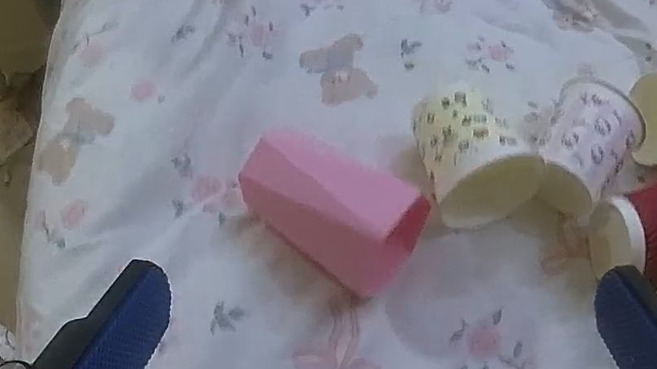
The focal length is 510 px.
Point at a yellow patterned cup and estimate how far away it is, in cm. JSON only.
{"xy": [481, 164], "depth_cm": 26.4}
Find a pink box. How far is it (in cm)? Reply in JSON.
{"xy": [358, 220], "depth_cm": 23.8}
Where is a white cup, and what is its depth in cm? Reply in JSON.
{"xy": [594, 131], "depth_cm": 29.6}
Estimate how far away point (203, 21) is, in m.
0.377
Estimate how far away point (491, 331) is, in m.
0.272
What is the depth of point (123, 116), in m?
0.304
